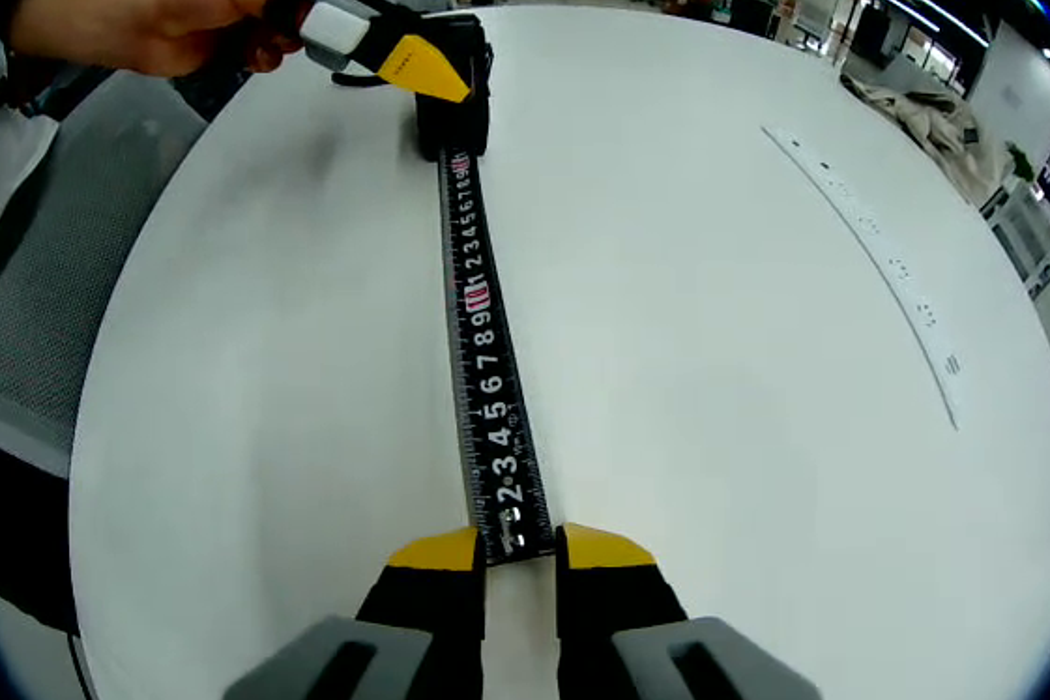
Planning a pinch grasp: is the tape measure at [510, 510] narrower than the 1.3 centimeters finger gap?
nope

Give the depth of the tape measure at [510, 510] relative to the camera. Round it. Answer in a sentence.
The tape measure at [510, 510] lies at roughly 12 centimeters from the camera.

